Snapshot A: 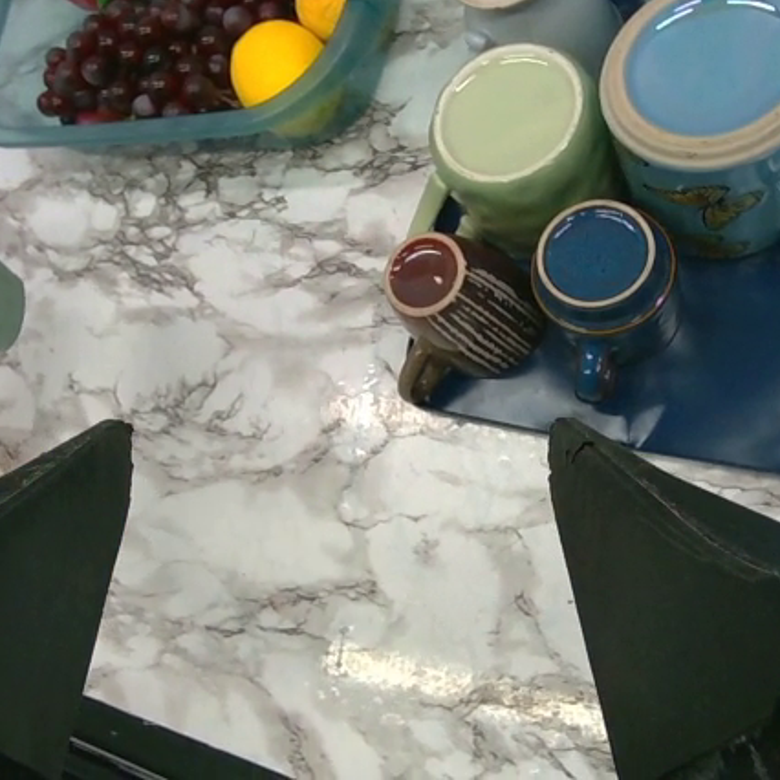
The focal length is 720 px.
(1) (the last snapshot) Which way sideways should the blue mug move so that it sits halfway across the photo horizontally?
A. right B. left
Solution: B. left
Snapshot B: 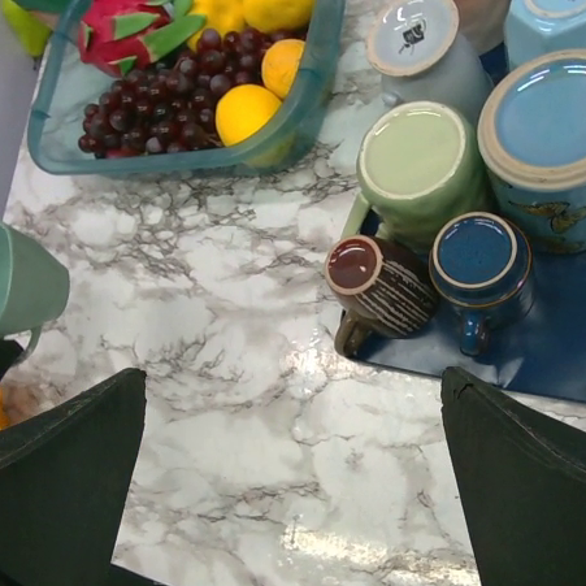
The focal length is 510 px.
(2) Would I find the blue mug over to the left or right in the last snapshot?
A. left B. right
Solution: B. right
